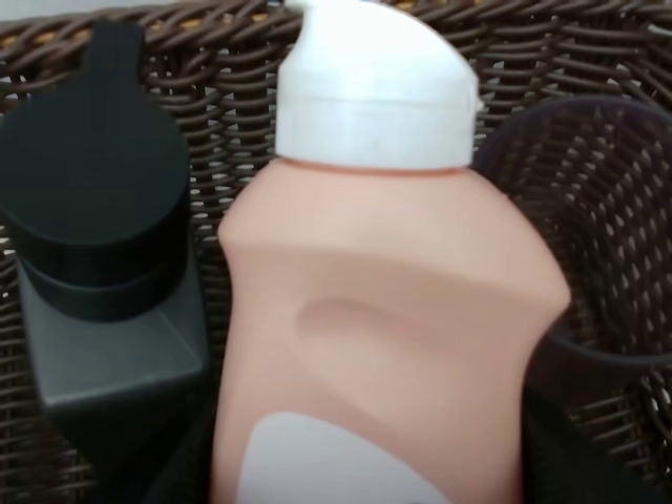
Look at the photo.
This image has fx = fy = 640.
The point at column 639, row 437 is less than 0.2 m from camera, true?
[a] Yes [b] No
Answer:
b
Estimate the distance from the camera to the point at column 182, row 44.
[a] 0.32 m [b] 0.15 m [c] 0.10 m [d] 0.22 m
Answer:
d
dist the point at column 515, row 87 to the point at column 639, row 437?
[a] 0.15 m [b] 0.08 m
Answer:
a
Of the point at column 56, row 63 and the point at column 515, row 87, which has the smaller depth?
[a] the point at column 56, row 63 [b] the point at column 515, row 87
Answer:
a
Which one is deeper in the image, the point at column 54, row 458 or the point at column 203, row 244?
[a] the point at column 54, row 458 [b] the point at column 203, row 244
Answer:
b
please estimate depth for the point at column 445, row 19
[a] 0.06 m [b] 0.12 m [c] 0.24 m
Answer:
c
